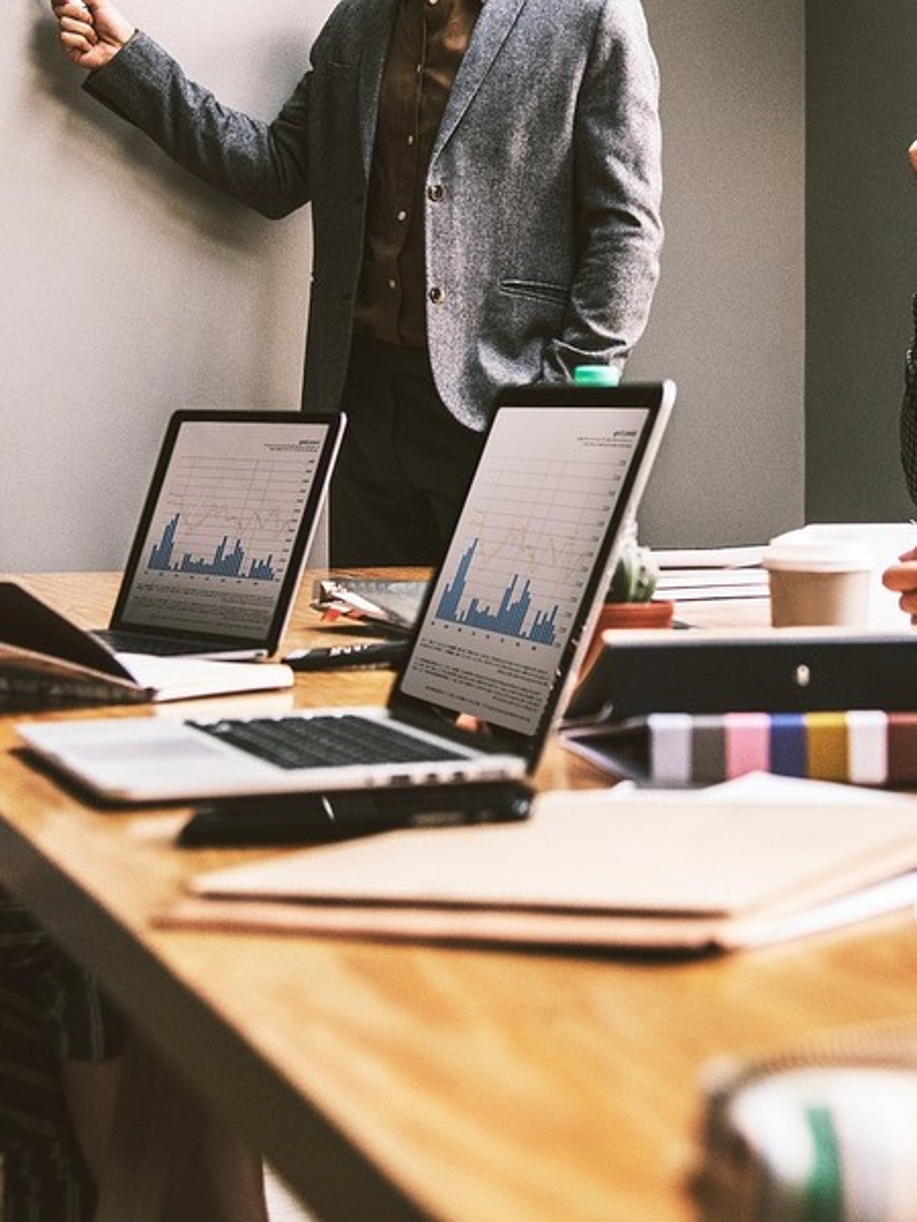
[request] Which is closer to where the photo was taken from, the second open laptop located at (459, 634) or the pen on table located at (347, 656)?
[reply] the second open laptop
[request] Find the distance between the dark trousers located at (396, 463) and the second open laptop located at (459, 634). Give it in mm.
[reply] 1707 millimeters
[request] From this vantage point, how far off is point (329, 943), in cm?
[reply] 108.1 centimeters
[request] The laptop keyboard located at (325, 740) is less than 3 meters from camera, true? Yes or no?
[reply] yes
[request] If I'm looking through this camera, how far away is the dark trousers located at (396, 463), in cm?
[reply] 319.1 centimeters
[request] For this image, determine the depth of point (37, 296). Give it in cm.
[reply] 325.0 centimeters
